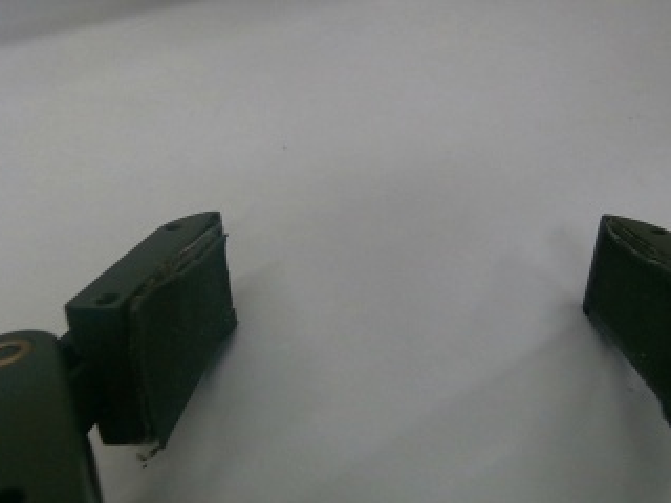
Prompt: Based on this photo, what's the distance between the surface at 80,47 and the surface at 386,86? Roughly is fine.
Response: 11 centimeters

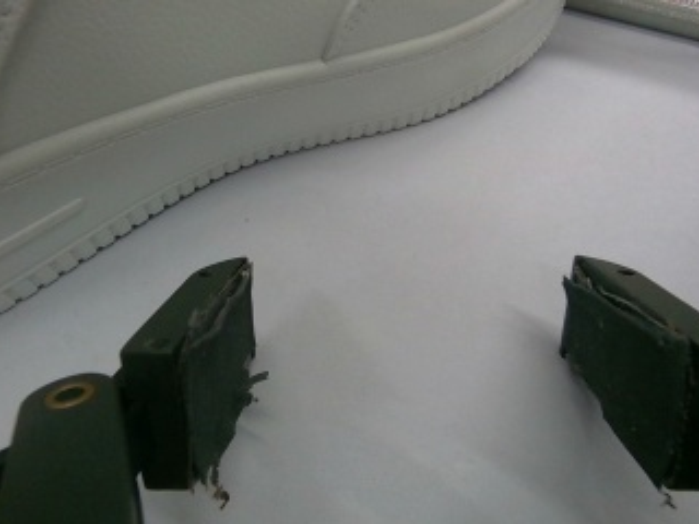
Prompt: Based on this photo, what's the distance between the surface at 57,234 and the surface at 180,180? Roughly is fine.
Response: 3 centimeters

